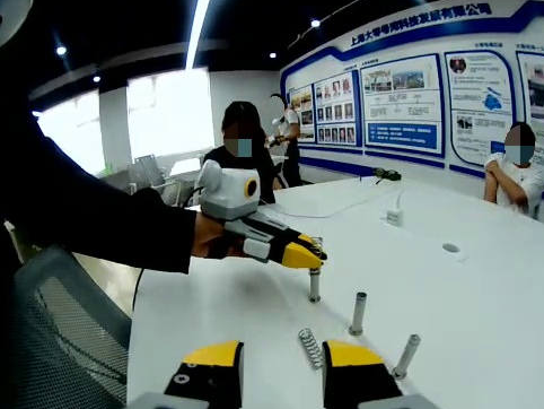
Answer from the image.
Does point (442, 123) appear deeper in the image than point (195, 327)? (Y/N)
Y

closest to cam between point (481, 192) and point (330, 124)?
point (481, 192)

How far back is point (222, 173) relative to point (273, 392), as seen by the camera? (Unit: m)
~0.13 meters

What's the as-the-crow-flies distance from point (273, 392) to point (222, 173)? (Unit: m)
~0.26 meters

